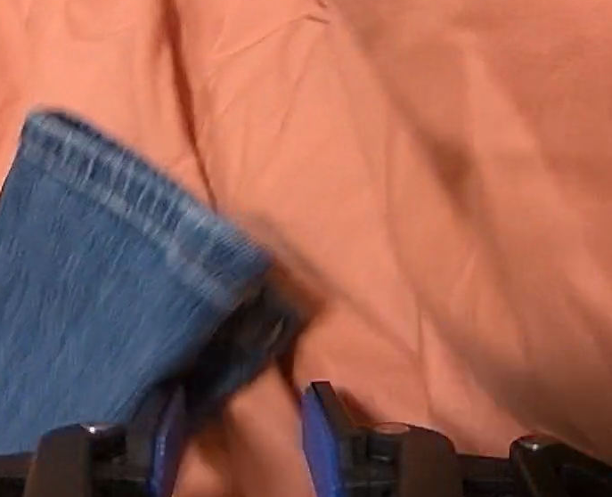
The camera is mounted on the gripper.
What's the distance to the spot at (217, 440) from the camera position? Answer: around 19.2 cm
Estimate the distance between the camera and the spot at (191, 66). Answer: around 31.0 cm
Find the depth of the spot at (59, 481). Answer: around 7.6 cm
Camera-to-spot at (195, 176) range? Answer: around 26.5 cm
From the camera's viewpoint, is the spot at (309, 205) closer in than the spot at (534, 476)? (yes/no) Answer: no
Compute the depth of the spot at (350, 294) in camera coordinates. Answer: around 19.5 cm
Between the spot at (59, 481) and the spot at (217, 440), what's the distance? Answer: around 11.9 cm
